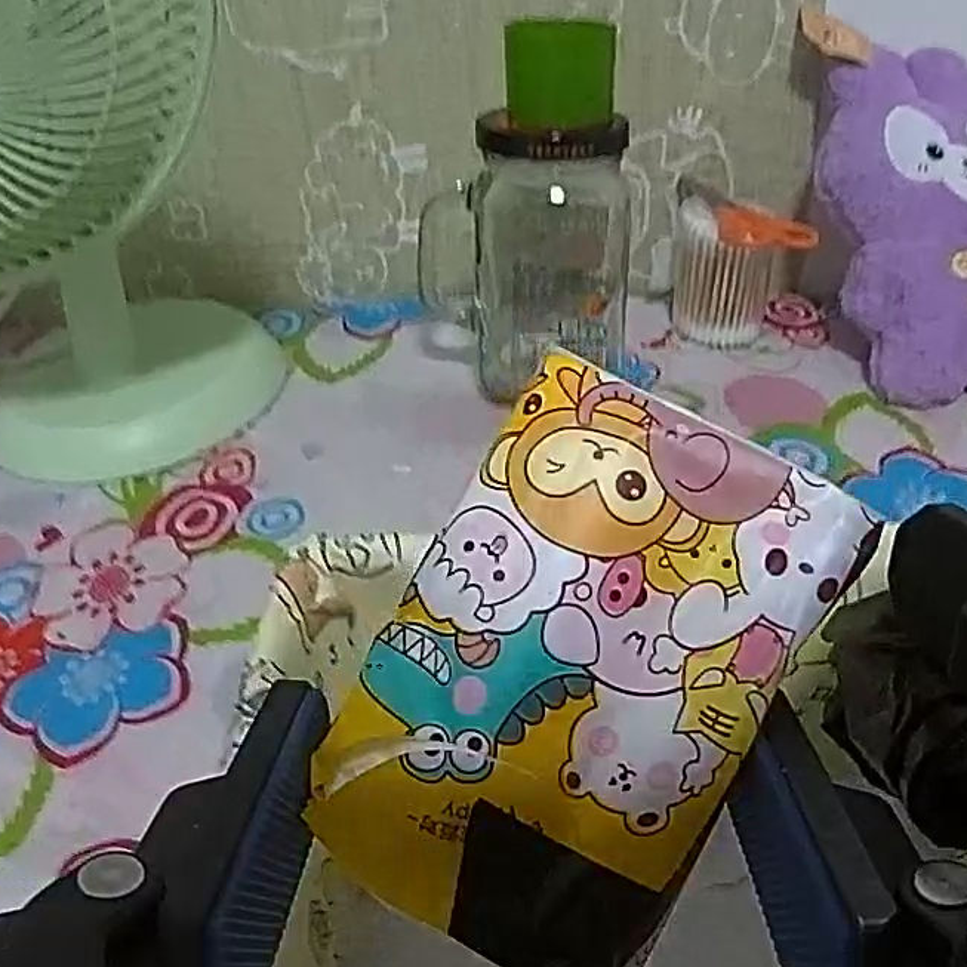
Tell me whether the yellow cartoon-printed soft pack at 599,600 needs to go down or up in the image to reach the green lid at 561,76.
Up.

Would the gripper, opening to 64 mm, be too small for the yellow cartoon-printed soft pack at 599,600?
No.

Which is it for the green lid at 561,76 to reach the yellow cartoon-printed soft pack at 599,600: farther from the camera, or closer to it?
Closer.

